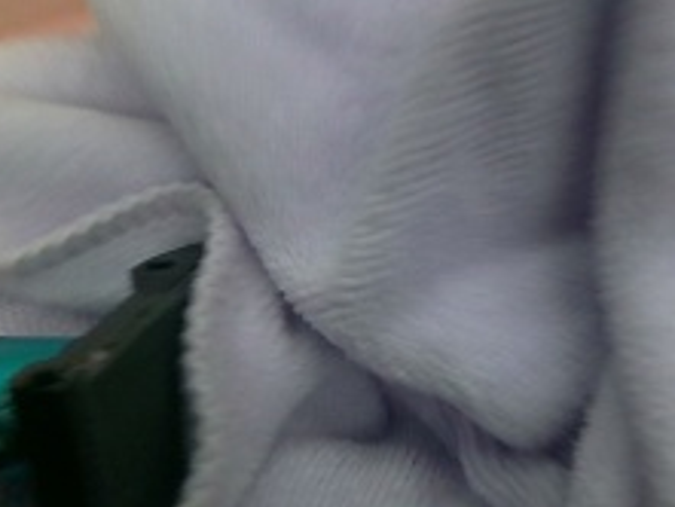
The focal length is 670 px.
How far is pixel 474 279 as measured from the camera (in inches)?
3.34

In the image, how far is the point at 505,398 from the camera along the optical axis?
8.1cm

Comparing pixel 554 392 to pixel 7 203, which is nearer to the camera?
pixel 554 392

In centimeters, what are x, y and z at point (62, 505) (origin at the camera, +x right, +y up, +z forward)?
(-2.7, -2.5, 7.2)

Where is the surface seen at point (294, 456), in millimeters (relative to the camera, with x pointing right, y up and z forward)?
(-5, -27, 93)

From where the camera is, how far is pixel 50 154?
10.1 centimetres

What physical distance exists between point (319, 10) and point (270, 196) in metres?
0.026

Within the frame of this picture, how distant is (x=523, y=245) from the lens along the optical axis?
0.084 metres

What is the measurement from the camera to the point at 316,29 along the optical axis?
9.1cm

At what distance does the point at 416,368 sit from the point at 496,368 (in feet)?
0.033

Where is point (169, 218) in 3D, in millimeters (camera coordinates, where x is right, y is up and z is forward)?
(-23, 5, 99)

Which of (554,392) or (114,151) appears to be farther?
(114,151)

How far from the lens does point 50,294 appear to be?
0.102 m

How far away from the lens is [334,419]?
0.096 metres

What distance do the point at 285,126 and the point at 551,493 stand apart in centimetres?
6.0

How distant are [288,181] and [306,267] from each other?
0.012m

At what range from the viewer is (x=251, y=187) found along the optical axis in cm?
9.1

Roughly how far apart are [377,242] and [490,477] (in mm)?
35

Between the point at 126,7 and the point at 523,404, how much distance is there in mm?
73

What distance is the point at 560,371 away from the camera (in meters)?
0.081
